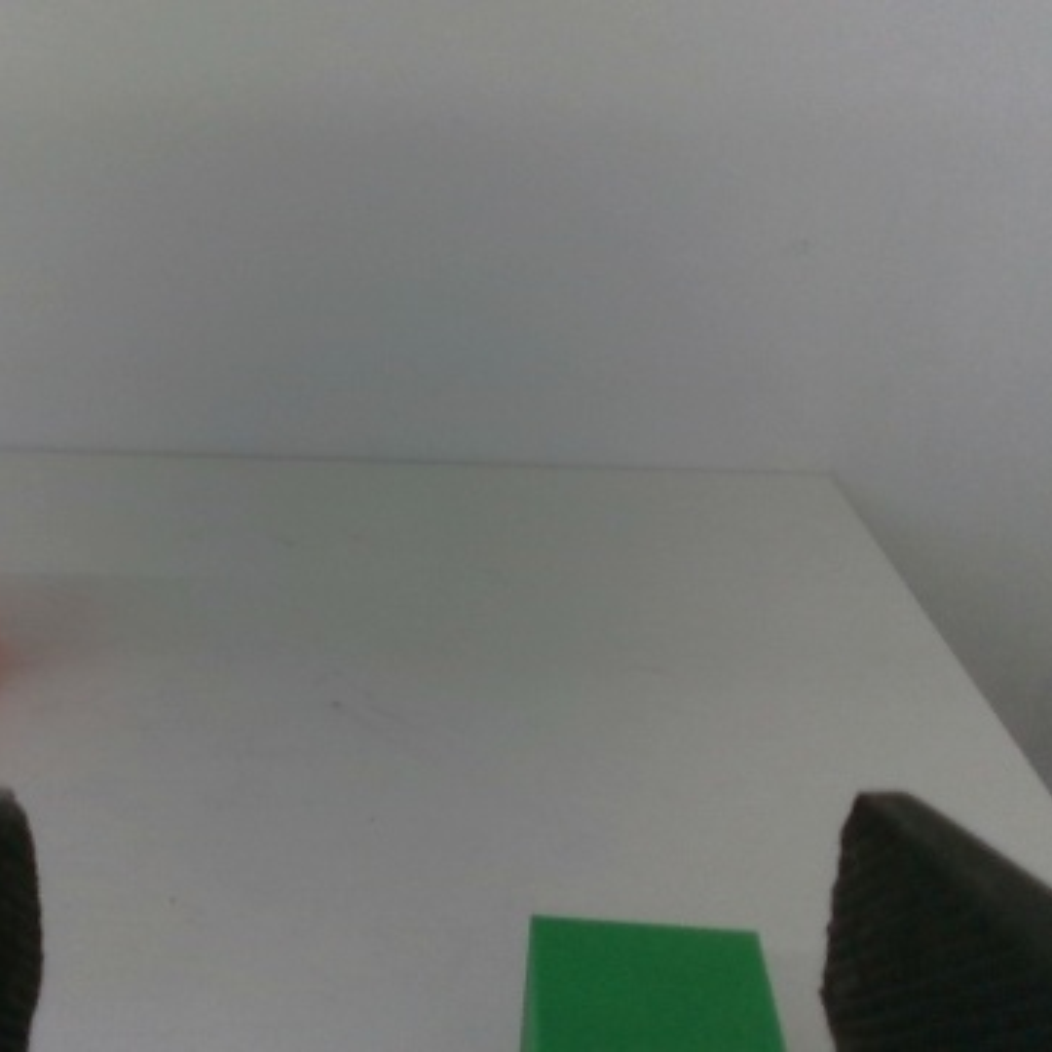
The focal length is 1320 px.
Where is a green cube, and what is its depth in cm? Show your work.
Location: (641, 989)
Opposite edges: (527, 984), (767, 984)
Span in the image = 767 - 527 = 240 px
Actual span: about 5.2 cm
Depth = focal length * actual span / span in the image = 1320 * 5.2 / 240 = 28.6 cm
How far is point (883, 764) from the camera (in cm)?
45.4
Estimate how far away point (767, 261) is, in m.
0.62
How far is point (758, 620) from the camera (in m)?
0.55
